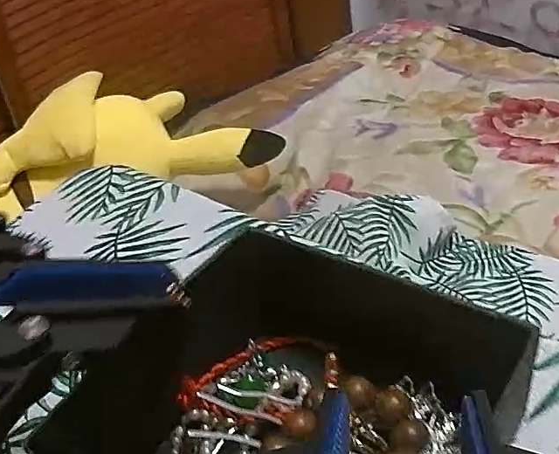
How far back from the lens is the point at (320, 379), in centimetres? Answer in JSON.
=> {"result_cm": 21.9}
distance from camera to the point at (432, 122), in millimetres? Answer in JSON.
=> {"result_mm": 993}
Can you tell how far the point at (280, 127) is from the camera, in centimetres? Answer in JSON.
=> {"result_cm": 97.8}
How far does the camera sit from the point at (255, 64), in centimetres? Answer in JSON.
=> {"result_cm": 130.1}
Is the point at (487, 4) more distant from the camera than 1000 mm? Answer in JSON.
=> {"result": true}
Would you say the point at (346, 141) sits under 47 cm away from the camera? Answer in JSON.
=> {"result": false}
